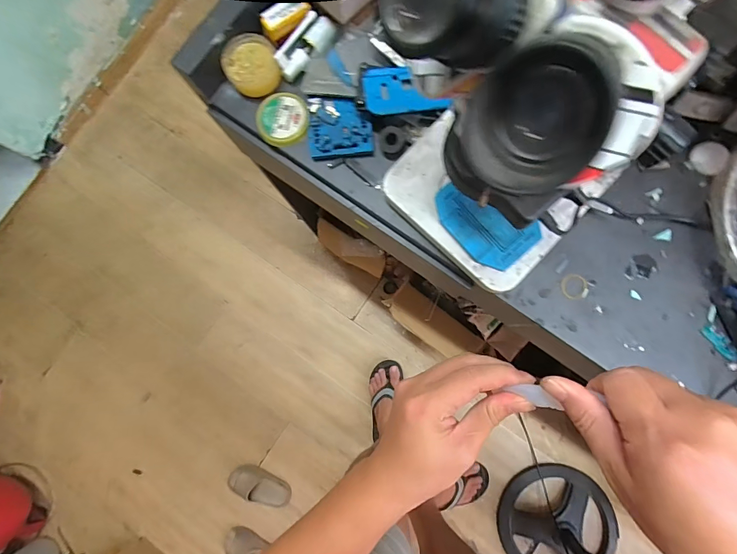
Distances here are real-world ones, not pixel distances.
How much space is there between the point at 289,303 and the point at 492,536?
36.59 inches

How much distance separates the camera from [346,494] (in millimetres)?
311

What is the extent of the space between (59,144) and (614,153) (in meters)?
1.74

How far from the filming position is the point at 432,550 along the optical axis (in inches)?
32.62

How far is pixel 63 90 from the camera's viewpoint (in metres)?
1.29

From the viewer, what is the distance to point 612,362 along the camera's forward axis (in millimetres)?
427

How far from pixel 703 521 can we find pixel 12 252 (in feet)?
6.01

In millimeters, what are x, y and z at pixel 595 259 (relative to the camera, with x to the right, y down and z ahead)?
(268, -21, 445)

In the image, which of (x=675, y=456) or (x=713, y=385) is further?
(x=713, y=385)

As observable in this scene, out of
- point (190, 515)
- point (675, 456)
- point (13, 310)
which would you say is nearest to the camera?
point (675, 456)

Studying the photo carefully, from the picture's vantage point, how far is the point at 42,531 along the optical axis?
46.39 inches

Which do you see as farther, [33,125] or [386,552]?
[33,125]

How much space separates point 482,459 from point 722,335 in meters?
0.86

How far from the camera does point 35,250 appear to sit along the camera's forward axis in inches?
52.20

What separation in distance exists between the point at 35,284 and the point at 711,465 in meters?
1.73

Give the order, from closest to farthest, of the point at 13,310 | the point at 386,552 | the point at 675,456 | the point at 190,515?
the point at 675,456 < the point at 386,552 < the point at 190,515 < the point at 13,310

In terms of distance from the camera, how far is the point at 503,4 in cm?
13.2

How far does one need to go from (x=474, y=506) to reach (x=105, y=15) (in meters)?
1.96

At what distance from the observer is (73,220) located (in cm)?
134.4

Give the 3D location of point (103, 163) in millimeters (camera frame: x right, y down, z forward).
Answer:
(-949, -405, 1370)

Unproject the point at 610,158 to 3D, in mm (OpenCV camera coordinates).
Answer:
(104, -51, 162)

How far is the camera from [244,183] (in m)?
1.34

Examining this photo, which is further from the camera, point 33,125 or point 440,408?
point 33,125
